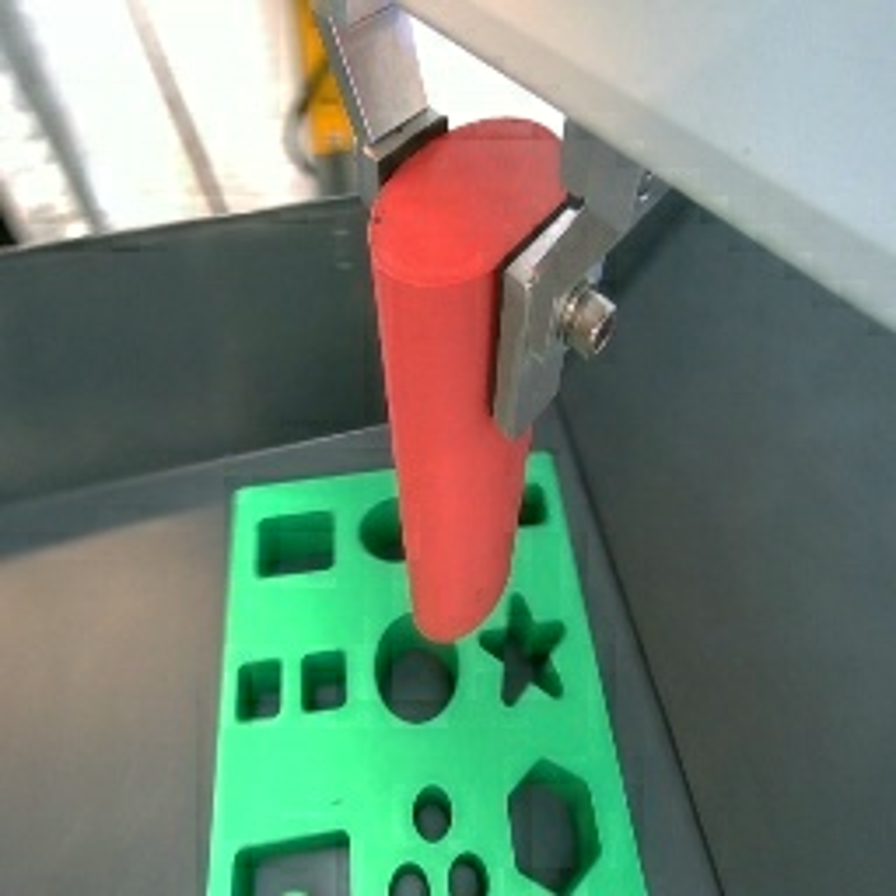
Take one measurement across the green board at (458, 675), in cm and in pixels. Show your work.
Real size: about 22.7 cm
Edge pixels: (225, 675), (596, 675)
Size in the image = 596 - 225 = 371 px
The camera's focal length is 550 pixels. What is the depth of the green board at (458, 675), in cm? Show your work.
Distance = focal length * real size / size in the image = 550 * 22.7 / 371 = 33.7 cm
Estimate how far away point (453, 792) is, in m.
0.31
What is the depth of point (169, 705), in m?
0.37
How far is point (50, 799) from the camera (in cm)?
34.2
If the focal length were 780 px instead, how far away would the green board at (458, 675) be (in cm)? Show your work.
Distance = focal length * real size / size in the image = 780 * 22.7 / 371 = 47.7 cm
